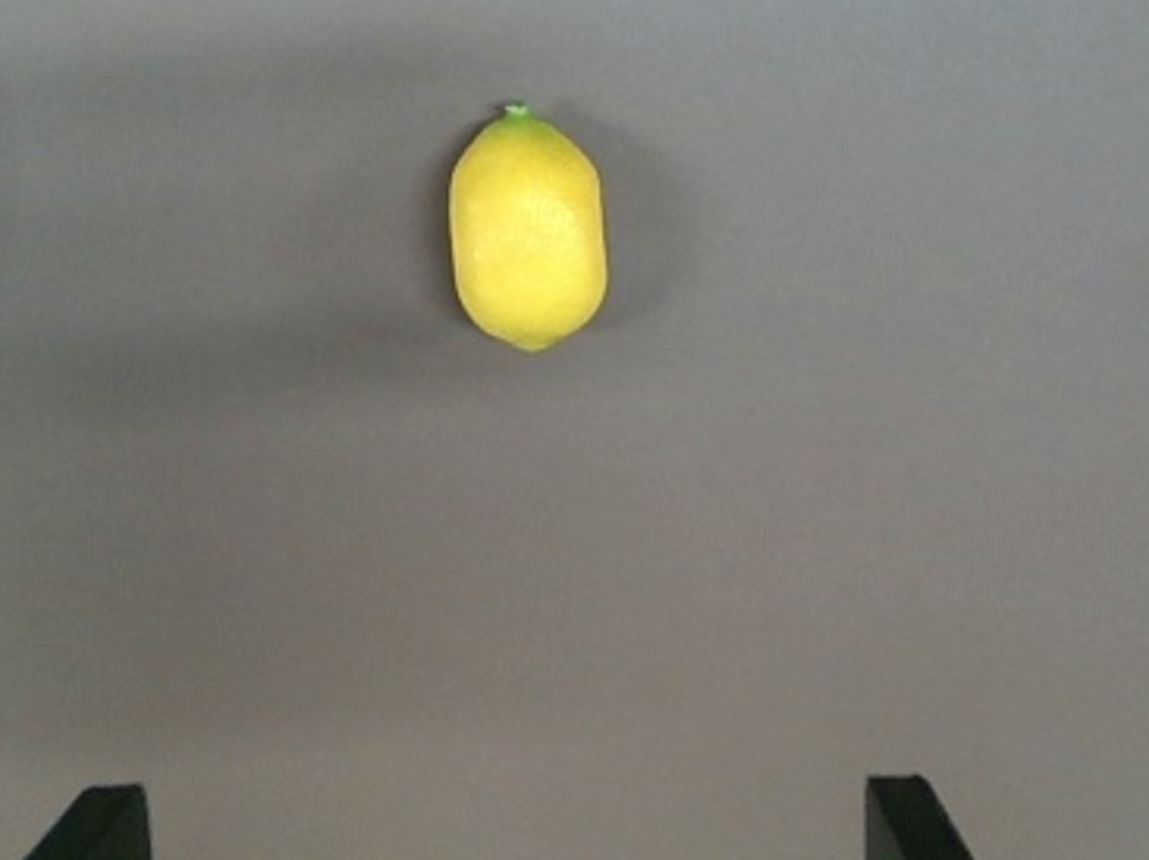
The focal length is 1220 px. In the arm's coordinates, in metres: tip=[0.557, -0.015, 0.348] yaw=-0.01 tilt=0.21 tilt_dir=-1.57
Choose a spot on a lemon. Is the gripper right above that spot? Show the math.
Lemon: at (525, 183)
Spot straight below the gripper: (550, 264)
Gap right in the image ≈ -0.009 m
Gap up in the image ≈ 0.028 m
Image right, in the arm's axes = (cos(yaw), sin(yaw)) = (cos(-0.01), sin(-0.01)) = (1.000, -0.010)
Image up, in the arm's axes = (-sin(yaw), cos(yaw)) = (0.010, 1.000)
Move = gap right · image right + gap up · image up = -0.009 · (1.000, -0.010) + 0.028 · (0.010, 1.000) = (-0.009, 0.028) m
Goal = tip + move = (0.557, -0.015) + (-0.009, 0.028) = (0.548, 0.013) m
Length of the move = √((-0.009)² + 0.028²) = 0.029 m
Lined up (within 0.02 m)? 0.029 ≥ 0.02, so no
